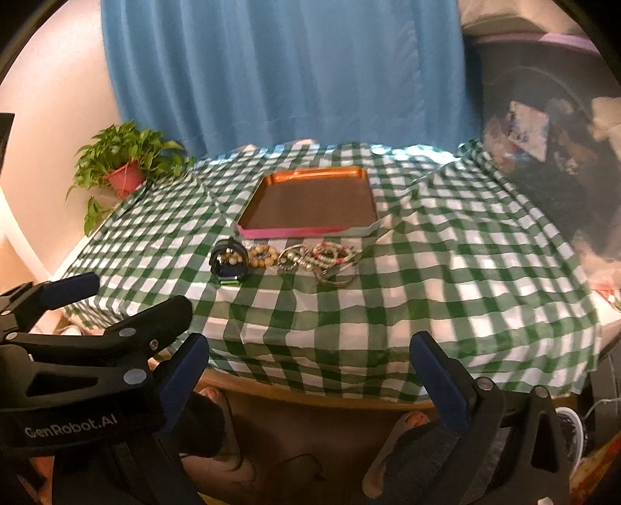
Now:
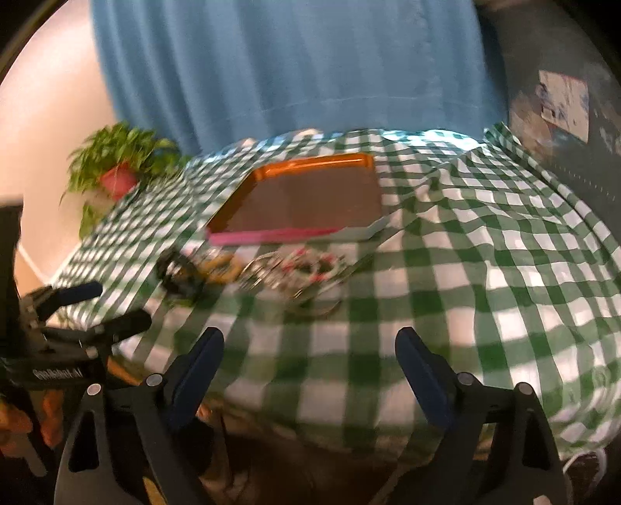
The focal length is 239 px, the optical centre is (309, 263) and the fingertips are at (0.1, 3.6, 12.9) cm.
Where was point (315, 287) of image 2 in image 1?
[336, 267]
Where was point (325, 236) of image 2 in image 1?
[337, 233]
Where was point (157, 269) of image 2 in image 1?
[211, 256]
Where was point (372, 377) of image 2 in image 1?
[382, 320]
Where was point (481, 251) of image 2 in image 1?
[447, 244]
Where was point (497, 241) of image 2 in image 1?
[460, 238]
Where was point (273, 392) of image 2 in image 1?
[318, 333]
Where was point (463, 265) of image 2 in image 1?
[434, 253]
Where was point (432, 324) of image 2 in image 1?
[415, 288]
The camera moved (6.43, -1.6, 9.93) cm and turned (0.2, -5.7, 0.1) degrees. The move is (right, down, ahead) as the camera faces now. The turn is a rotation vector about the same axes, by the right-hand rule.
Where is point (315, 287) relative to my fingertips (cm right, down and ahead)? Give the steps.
Same point in image 1: (336, 267)
Lens distortion: small
With the camera's turn undone = (336, 267) rotated by (-0.2, 5.7, -0.1) degrees = (360, 268)
Shift in x = 360 - 315 = 45 px
Pixels from centre = 360 - 309 = 51 px
Depth = (focal length * move right - pixels from centre * move ahead) / shift = (239 * 6.43 - 51 * 9.93) / 45 = (1536.77 - 506.43) / 45 = 1030.34 / 45 = 22.9 cm
Right of the camera = (x - centre x) * depth / focal length = (315 - 309) * 22.9 / 239 = 0.6 cm
Down from the camera = (y - centre y) * depth / focal length = (287 - 263) * 22.9 / 239 = 2.3 cm
Offset = (right, down, depth) - fingertips = (0.6, 2.3, 22.9) - (0.1, 3.6, 12.9) = (0.5, -1.3, 10.0) cm
Between the fingers? no
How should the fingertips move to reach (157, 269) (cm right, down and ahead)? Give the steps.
Same point in image 1: (211, 256)
Lens distortion: too large to triangulate
Depth ≈ 22.3 cm
Right of the camera ≈ -16.6 cm
Down from the camera ≈ 0.6 cm
Offset = (right, down, depth) - fingertips = (-16.6, 0.6, 22.3) - (0.1, 3.6, 12.9) = (-16.7, -3.0, 9.4) cm
Between the fingers? no
